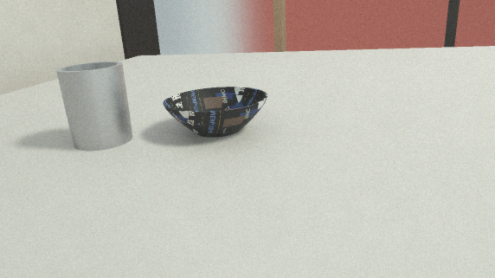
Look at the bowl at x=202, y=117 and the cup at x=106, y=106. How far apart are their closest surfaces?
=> 0.03 metres
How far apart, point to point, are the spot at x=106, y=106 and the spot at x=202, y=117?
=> 0.09 metres
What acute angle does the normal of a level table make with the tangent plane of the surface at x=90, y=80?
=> 0°
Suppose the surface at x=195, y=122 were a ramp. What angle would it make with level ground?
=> 50°
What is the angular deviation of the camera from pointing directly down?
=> 71°
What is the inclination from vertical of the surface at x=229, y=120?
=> 39°
